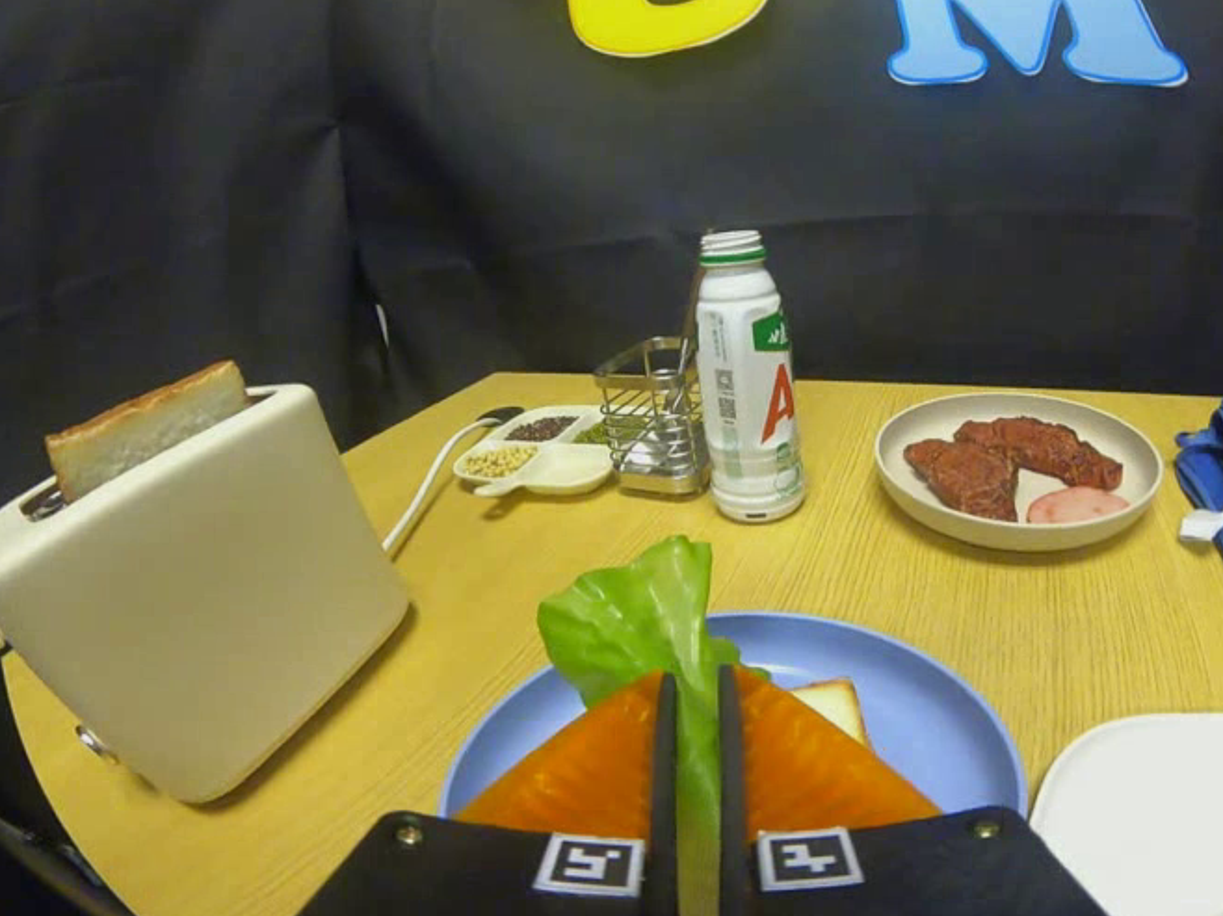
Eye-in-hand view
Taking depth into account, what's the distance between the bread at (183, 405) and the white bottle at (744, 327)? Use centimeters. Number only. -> 29.5
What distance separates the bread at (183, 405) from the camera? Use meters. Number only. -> 0.196
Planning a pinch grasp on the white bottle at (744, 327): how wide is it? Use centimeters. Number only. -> 5.4
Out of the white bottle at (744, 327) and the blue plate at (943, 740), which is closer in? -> blue plate
